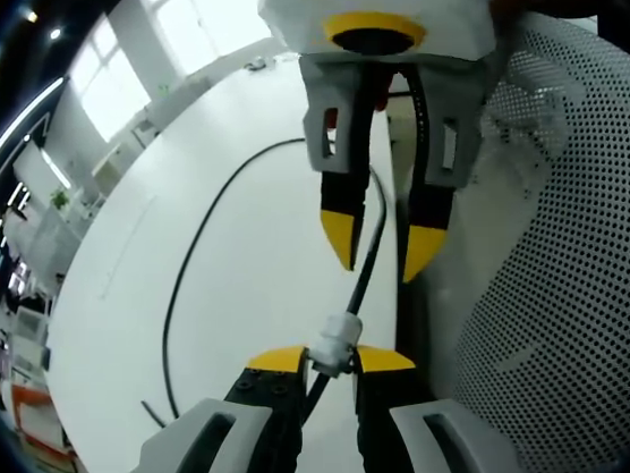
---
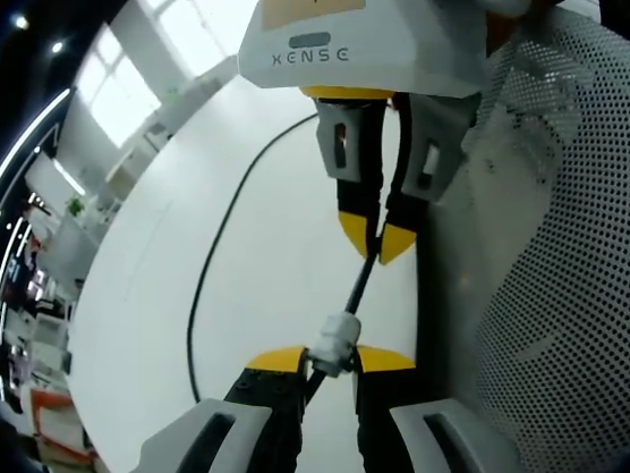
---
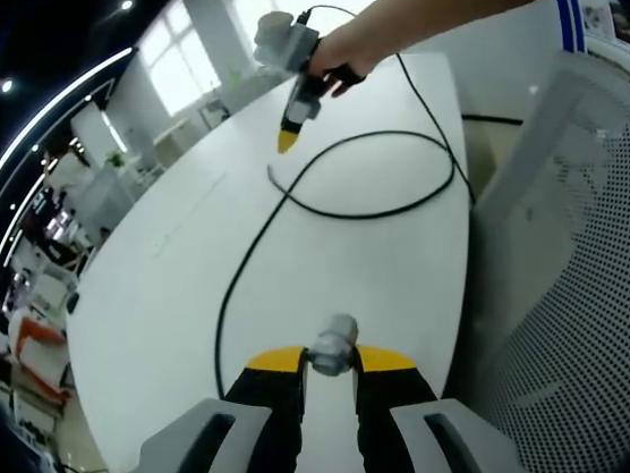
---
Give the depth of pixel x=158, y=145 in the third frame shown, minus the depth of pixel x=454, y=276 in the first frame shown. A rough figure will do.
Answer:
231 cm.
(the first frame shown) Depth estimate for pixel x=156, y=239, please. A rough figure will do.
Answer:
Approximately 39 cm.
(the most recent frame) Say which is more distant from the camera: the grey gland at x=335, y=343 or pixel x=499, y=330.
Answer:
Pixel x=499, y=330.
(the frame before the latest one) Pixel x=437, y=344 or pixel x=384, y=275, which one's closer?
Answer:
Pixel x=437, y=344.
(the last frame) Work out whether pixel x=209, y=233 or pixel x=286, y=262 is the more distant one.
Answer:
Pixel x=209, y=233.
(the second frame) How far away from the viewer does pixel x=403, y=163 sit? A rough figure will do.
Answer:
Approximately 12 cm.
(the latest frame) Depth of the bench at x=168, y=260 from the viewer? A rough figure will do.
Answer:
Approximately 43 cm.
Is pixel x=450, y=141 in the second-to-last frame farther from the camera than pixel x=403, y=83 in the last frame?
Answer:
No.
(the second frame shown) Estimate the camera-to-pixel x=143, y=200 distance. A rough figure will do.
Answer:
Approximately 70 cm.
